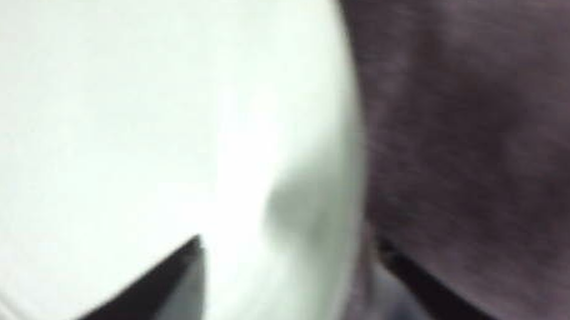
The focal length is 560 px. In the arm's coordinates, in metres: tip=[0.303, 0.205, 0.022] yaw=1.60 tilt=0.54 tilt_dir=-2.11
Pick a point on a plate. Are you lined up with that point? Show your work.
Plate: at (118, 76)
Going straight down, the gripper lands at: (305, 239)
Error right in the picture ≈ -0.057 m
Error up in the picture ≈ 0.041 m
Picture right, in the arm's axes = (cos(yaw), sin(yaw)) = (cos(1.60), sin(1.60)) = (-0.029, 1.000)
Picture up, in the arm's axes = (-sin(yaw), cos(yaw)) = (-1.000, -0.029)
Move = error right × picture right + error up × picture up = -0.057 × (-0.029, 1.000) + 0.041 × (-1.000, -0.029) = (-0.039, -0.058) m
Target = tip + move = (0.303, 0.205) + (-0.039, -0.058) = (0.264, 0.147) m
Distance to move = √((-0.039)² + (-0.058)²) = 0.070 m
Lined up (within 0.02 m)? 0.070 ≥ 0.02, so no
